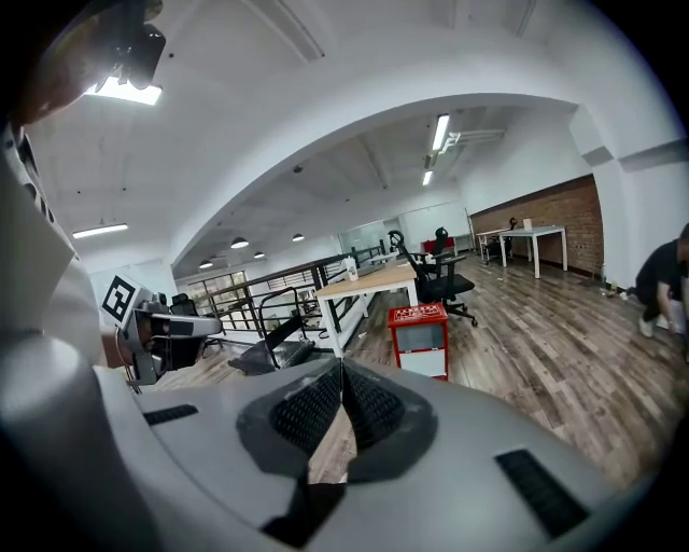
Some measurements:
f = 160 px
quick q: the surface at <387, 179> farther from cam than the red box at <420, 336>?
yes
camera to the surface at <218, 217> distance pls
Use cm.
217.2cm
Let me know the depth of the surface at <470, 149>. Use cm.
302.5cm
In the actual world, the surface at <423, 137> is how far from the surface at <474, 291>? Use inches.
149.0in
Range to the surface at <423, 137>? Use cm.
301.7cm
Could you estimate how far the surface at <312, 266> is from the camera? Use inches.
65.9in
